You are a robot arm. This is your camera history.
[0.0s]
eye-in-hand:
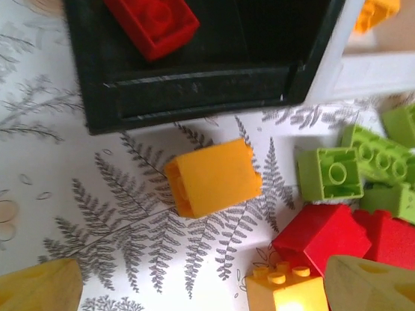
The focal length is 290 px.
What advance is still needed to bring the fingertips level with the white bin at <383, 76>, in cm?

12.0 centimetres.

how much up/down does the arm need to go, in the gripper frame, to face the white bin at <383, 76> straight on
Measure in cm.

Up: 4.2 centimetres.

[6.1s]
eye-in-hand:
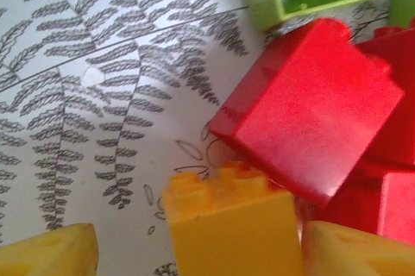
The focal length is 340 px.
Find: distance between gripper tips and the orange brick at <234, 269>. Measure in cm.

1.6 centimetres.

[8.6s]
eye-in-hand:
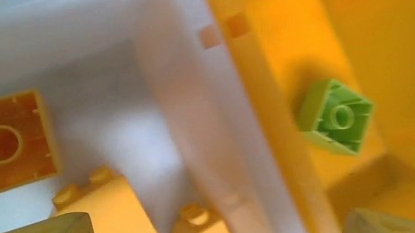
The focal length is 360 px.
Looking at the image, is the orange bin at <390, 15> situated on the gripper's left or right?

Right.

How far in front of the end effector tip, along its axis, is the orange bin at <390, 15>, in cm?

12.4 centimetres.

